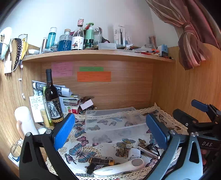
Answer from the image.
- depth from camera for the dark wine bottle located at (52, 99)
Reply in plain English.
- The camera sees the dark wine bottle located at (52, 99) at a depth of 29.6 cm.
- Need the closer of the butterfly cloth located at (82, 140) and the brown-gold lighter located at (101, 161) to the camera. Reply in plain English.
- Between the brown-gold lighter located at (101, 161) and the butterfly cloth located at (82, 140), the nearer to the camera turns out to be the brown-gold lighter.
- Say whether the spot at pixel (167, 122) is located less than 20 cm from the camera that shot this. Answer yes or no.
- no
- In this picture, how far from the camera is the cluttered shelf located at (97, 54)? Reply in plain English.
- Seen from the camera, the cluttered shelf located at (97, 54) lies at a depth of 29.5 cm.
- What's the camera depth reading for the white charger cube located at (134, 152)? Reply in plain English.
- The camera is separated from the white charger cube located at (134, 152) by 20.3 cm.
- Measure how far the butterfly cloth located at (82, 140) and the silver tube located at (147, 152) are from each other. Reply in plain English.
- Straight-line distance, the butterfly cloth located at (82, 140) to the silver tube located at (147, 152): 25.0 cm.
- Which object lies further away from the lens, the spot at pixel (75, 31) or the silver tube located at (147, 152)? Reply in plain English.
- When the spot at pixel (75, 31) and the silver tube located at (147, 152) are compared by camera distance, the farther is the spot at pixel (75, 31).
